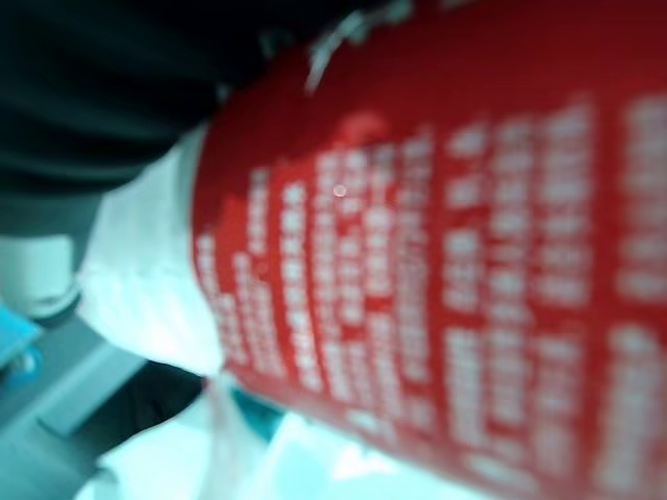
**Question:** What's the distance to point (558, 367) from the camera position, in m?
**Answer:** I'd estimate 0.052 meters.

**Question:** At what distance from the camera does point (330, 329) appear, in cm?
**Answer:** Roughly 7.2 centimeters.

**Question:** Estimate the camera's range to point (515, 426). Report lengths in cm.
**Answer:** I'd estimate 5.8 centimeters.

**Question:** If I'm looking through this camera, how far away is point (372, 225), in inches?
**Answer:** The depth is 2.6 inches.

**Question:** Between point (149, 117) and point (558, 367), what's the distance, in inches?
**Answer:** roughly 3.2 inches

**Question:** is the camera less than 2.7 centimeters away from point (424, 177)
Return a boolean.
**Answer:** false

